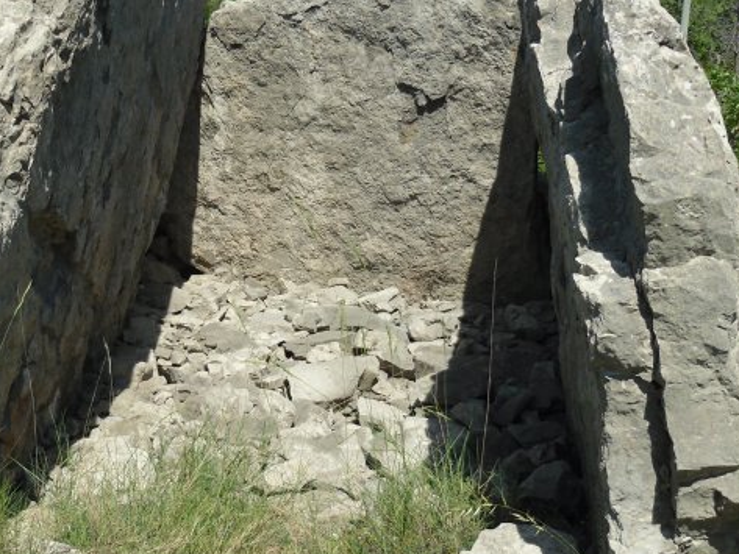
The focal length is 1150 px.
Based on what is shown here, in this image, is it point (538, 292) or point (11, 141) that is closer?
point (11, 141)

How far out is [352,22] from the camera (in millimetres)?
5322

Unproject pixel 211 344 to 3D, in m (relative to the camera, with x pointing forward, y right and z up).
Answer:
(4.96, -0.69, -0.29)

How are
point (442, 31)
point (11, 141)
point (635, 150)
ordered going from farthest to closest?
point (442, 31) > point (11, 141) > point (635, 150)

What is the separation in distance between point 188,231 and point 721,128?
3.02 m

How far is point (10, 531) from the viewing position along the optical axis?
3072 mm

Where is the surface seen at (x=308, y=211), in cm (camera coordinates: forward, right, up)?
(545, -29, 31)

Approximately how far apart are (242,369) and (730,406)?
94.6 inches

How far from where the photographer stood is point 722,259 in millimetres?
2975

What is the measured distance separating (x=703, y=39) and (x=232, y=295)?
564 centimetres

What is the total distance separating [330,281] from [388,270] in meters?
0.28

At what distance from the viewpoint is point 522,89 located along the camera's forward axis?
16.8ft

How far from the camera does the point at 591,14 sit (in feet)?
12.3

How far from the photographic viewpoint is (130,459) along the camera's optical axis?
379cm

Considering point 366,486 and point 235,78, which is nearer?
point 366,486

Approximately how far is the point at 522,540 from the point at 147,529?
105 cm

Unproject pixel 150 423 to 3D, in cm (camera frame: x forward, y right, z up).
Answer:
(437, -84, -57)

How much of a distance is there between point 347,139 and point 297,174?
29 cm

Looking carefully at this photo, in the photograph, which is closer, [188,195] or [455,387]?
[455,387]

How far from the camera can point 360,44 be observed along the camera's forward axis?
210 inches

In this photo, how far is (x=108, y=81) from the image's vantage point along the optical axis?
4.26m

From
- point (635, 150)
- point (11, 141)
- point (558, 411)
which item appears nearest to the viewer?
point (635, 150)

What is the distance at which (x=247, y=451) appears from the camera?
3884 mm
